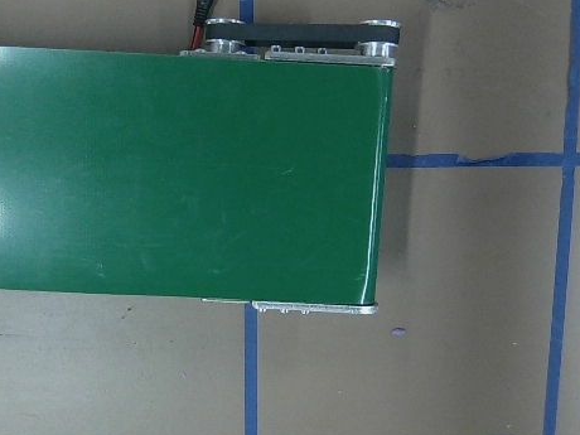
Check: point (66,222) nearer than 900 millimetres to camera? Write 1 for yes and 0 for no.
1
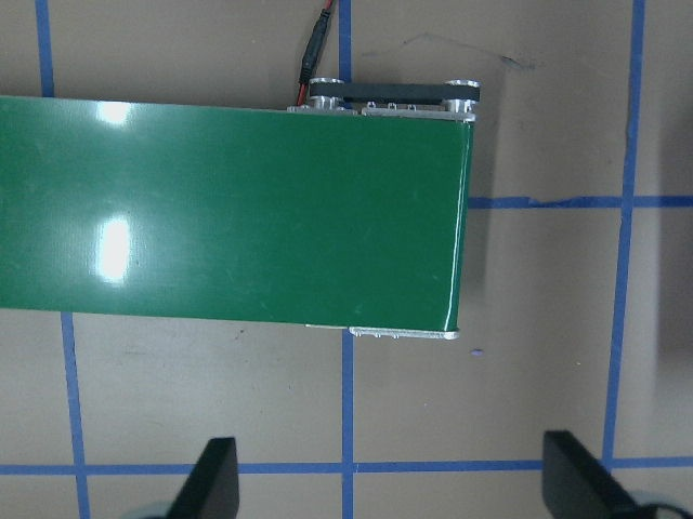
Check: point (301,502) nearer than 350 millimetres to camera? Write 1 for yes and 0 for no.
0
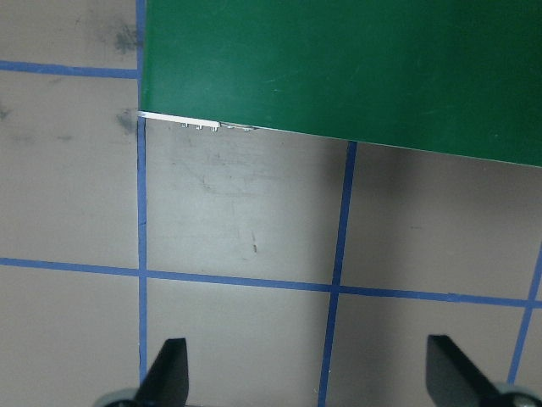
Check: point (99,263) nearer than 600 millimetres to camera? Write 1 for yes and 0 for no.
1
